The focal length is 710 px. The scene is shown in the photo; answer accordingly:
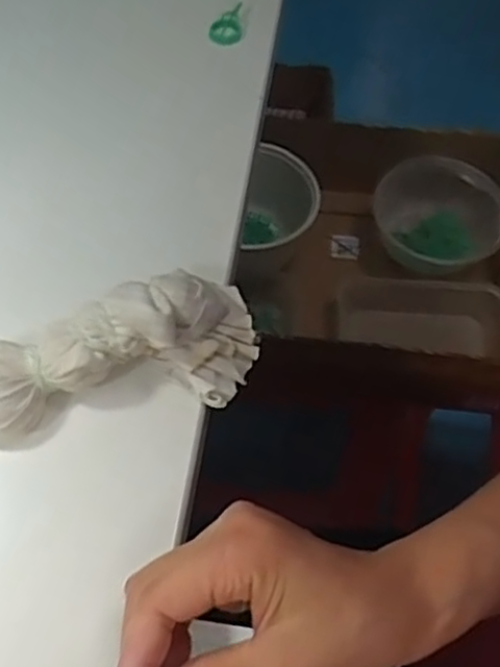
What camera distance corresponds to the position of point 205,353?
1.228 ft

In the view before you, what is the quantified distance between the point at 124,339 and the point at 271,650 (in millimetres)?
167

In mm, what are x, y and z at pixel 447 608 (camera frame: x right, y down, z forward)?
(75, 105, 268)

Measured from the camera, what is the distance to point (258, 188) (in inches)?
30.31

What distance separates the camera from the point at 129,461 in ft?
2.53

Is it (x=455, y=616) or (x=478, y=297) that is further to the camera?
(x=478, y=297)

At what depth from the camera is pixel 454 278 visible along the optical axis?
720mm

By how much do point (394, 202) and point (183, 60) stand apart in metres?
0.28

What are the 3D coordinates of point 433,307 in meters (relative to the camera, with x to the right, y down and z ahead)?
(0.187, -0.026, 0.731)

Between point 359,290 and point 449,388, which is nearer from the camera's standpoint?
point 449,388

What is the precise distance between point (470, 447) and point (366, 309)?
352 mm

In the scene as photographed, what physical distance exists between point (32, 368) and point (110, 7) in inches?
15.33

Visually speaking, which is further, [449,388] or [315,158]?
[315,158]

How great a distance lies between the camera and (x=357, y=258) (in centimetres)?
77.2

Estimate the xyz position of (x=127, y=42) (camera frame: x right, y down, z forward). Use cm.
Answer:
(-10.8, -25.5, 63.1)

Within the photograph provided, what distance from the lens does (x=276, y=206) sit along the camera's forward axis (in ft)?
2.58

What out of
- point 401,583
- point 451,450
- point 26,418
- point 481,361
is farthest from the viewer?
point 451,450

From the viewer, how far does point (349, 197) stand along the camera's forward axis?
81.9cm

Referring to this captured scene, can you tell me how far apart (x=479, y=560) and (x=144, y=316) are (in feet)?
0.61

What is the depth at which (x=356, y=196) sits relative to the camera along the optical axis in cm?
82.2

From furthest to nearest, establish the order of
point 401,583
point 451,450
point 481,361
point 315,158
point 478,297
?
point 451,450
point 315,158
point 478,297
point 481,361
point 401,583

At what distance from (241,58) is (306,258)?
20.2cm

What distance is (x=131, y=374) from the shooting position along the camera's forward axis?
383 mm
